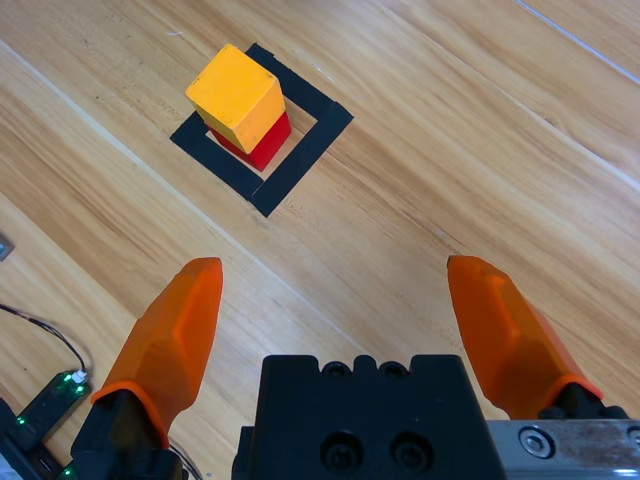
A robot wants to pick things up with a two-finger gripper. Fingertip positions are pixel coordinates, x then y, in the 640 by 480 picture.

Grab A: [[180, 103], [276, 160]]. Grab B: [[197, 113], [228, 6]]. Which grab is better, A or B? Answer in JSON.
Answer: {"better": "A", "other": "finger_hits_object"}

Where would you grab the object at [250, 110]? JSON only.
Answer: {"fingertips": [[229, 168], [262, 56]]}

